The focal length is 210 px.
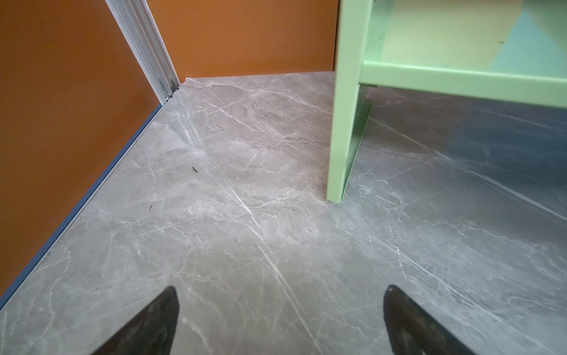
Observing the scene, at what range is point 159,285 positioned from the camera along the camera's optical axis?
0.170 metres

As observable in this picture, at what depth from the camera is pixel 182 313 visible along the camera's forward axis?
156 millimetres

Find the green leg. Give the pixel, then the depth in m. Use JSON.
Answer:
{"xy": [343, 139], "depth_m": 0.137}

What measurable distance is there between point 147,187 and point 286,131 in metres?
0.179

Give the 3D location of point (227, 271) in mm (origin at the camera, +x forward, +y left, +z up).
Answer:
(173, 46, -72)

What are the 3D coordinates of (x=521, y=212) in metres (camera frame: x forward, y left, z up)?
(0.182, -0.203, -0.028)

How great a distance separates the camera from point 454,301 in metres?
0.146

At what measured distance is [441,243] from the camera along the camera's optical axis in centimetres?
17.1

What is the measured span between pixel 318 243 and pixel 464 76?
0.451 ft

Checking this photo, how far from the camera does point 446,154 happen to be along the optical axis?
0.230 meters

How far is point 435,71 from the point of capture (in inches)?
3.72

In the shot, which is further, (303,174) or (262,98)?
(262,98)

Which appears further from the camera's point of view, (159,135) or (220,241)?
(159,135)

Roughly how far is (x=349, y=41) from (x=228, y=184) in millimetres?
175

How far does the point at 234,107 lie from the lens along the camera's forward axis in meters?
0.332

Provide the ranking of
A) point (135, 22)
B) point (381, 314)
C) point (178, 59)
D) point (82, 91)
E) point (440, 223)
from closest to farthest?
point (381, 314)
point (440, 223)
point (82, 91)
point (135, 22)
point (178, 59)

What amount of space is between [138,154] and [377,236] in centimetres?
29.9

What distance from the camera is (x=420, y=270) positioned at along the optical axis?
16.0cm
